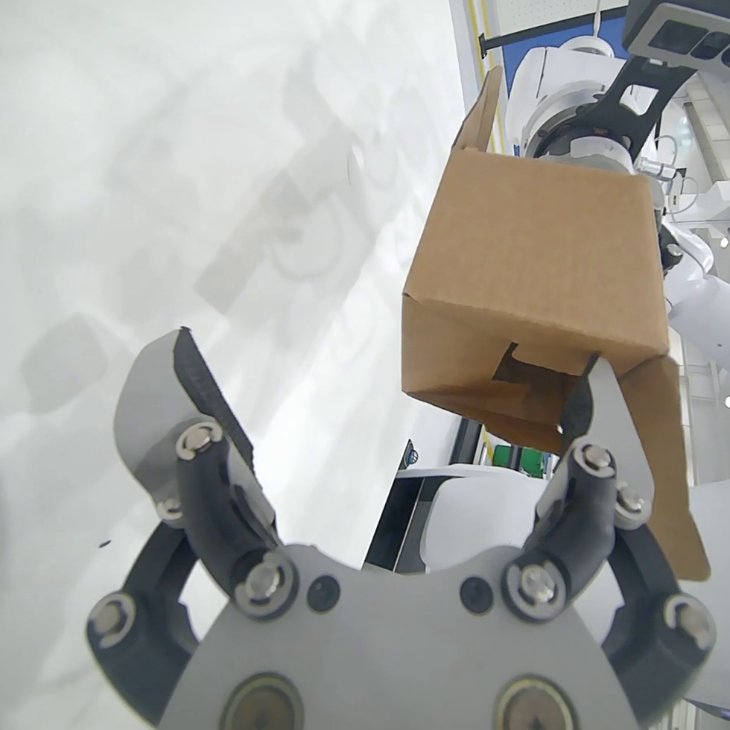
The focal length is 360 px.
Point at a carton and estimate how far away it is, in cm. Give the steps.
Position in the image: (535, 270)
Opposite edges: (402, 354), (666, 313)
Size in pixels = √((666 - 402)² + (354 - 313)²) = 267 px
Actual size ≈ 8.9 cm
Depth = focal length × actual size / size in pixels = 360 × 8.9 / 267 = 12.0 cm
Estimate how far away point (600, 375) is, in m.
0.105
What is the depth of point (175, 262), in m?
0.167
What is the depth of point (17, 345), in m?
0.115
